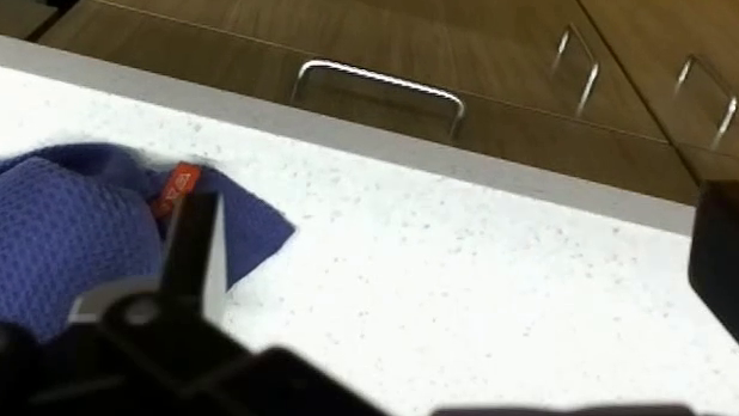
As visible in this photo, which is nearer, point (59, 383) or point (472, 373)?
point (59, 383)

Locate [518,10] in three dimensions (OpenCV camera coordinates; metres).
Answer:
(0.138, -0.185, 0.819)

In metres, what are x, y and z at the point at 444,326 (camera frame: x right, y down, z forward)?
(0.038, 0.061, 0.466)

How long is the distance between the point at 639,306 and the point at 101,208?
10.55 inches

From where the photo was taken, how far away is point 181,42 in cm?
53.7

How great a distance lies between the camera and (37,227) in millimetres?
364

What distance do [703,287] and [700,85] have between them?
628 millimetres

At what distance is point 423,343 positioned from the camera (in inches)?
18.58

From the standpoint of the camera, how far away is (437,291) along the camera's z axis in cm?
45.6

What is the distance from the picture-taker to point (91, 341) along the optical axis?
114 millimetres

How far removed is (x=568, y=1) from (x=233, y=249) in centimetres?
56.9

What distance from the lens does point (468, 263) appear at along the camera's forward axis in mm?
447

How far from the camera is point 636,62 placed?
0.757m

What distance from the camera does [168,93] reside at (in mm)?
418

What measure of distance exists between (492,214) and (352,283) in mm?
80

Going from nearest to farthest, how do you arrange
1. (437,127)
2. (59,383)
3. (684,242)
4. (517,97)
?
(59,383)
(684,242)
(437,127)
(517,97)

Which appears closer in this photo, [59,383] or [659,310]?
[59,383]

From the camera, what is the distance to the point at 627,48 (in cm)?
79.4

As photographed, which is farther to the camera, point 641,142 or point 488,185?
point 641,142

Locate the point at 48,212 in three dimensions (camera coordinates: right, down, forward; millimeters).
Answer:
(-137, 2, 364)

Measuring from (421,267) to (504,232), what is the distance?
45mm

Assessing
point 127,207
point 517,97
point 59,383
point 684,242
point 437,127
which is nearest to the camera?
point 59,383

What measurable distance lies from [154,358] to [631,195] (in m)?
0.387
